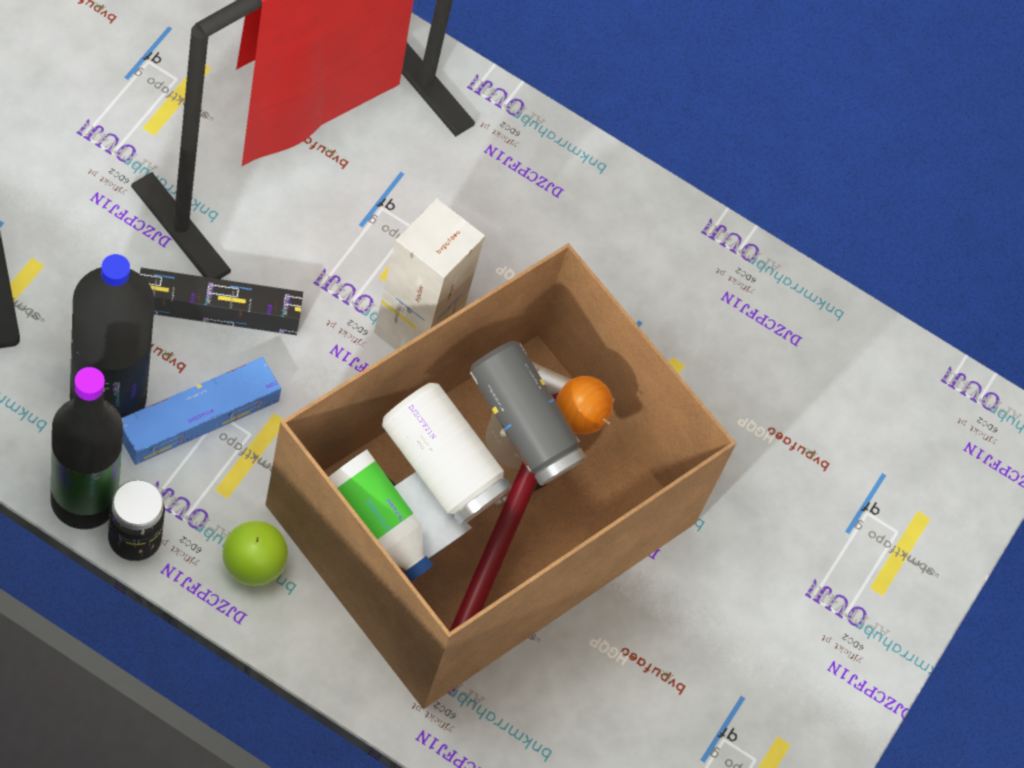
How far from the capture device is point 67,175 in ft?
11.34

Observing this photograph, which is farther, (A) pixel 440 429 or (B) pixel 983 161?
(B) pixel 983 161

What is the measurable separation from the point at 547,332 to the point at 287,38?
1.612 ft

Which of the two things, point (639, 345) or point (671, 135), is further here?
point (671, 135)

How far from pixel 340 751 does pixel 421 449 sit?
3.404 ft

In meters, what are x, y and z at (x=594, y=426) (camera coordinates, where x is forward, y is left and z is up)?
(3.233, -0.092, -0.047)

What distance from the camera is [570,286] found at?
3.31m

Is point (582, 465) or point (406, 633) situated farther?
point (582, 465)

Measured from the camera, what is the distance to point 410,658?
3.17 metres

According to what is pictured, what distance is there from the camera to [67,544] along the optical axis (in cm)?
324.9

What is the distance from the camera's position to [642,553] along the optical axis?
3319 millimetres

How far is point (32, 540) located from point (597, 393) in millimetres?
1220

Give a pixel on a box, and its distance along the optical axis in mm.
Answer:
(199, 410), 3307 mm

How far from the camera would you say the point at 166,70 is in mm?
3543

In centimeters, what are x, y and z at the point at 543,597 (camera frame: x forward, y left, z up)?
(316.9, -3.4, -23.3)

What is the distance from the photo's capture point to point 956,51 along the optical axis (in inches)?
187.44

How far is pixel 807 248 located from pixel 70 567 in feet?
4.14

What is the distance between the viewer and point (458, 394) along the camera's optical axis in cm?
340.2
